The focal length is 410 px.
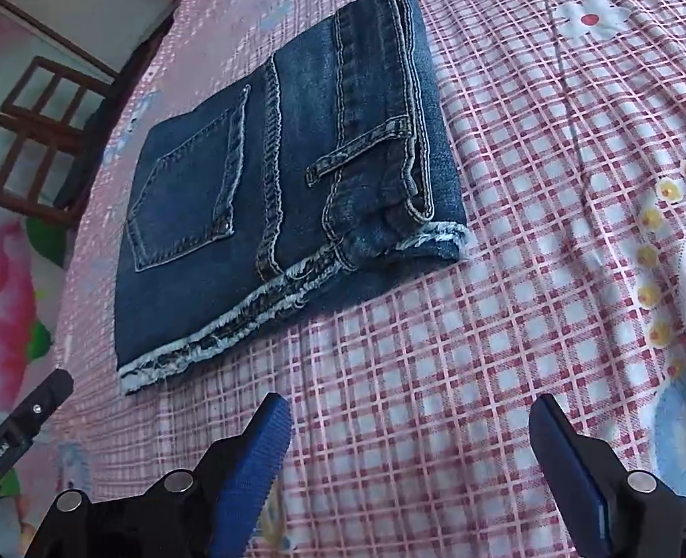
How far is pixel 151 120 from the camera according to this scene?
1.856ft

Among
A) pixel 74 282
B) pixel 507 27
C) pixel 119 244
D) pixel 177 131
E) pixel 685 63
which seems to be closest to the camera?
pixel 685 63

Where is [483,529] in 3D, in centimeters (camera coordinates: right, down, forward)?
(4.8, 9.2, 12.3)

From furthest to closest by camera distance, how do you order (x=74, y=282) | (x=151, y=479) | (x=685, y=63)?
1. (x=74, y=282)
2. (x=151, y=479)
3. (x=685, y=63)

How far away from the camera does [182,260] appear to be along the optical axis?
0.251 metres

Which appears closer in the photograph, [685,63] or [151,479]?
[685,63]

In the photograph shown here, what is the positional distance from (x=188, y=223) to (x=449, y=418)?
0.209m

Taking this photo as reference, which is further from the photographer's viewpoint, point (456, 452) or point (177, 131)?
point (177, 131)

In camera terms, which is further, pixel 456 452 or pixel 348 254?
pixel 348 254

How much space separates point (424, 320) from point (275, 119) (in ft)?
0.505

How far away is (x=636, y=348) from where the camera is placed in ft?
0.372

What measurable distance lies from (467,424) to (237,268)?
0.139 metres

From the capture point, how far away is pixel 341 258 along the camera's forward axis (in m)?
0.176

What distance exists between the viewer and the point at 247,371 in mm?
225

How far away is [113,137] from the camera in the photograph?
0.700 m

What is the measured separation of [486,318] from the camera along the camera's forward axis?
15.3cm

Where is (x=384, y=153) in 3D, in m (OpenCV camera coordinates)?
(0.017, -0.055, 0.172)

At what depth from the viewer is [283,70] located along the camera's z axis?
0.241 m

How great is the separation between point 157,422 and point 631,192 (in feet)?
1.058

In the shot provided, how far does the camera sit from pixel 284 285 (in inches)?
7.60

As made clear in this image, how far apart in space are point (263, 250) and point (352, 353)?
0.214 feet

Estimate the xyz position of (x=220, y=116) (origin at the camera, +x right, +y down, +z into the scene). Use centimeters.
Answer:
(-9.9, -12.4, 29.1)

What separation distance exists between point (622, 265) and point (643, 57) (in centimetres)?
11.9
